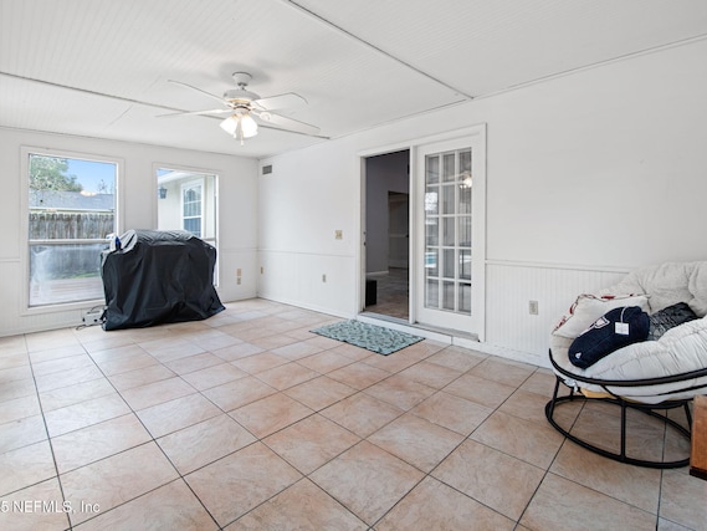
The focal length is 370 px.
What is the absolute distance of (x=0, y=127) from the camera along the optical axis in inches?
171

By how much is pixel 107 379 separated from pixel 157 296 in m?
1.88

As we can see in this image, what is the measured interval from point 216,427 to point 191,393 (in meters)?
0.61

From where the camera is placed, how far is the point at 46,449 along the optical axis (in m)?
2.12

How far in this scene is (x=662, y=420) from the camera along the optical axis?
232cm

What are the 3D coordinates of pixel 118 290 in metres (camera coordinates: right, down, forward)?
(-2.92, 0.31, 4.62)

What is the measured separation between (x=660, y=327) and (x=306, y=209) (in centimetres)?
449

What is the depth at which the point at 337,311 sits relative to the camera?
5240mm

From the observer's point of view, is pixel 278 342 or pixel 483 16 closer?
pixel 483 16

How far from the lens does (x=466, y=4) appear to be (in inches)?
84.0

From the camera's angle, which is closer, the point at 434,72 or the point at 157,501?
the point at 157,501

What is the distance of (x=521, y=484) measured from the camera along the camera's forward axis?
1.78 metres

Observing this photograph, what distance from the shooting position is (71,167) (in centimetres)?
493

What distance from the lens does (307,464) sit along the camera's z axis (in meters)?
1.96

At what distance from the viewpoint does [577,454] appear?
200 centimetres

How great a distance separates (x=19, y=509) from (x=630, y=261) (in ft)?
13.0

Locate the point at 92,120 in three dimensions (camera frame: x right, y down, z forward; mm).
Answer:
(-2950, -1647, 4204)

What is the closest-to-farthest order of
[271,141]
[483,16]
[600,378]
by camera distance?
[600,378] → [483,16] → [271,141]

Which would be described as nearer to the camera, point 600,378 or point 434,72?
point 600,378

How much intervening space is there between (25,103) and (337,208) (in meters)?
3.44

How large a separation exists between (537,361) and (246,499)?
270 cm

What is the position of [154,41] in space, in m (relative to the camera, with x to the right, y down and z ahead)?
(-1.36, -1.54, 2.54)

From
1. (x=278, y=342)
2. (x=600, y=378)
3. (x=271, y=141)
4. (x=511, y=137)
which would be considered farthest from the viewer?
(x=271, y=141)
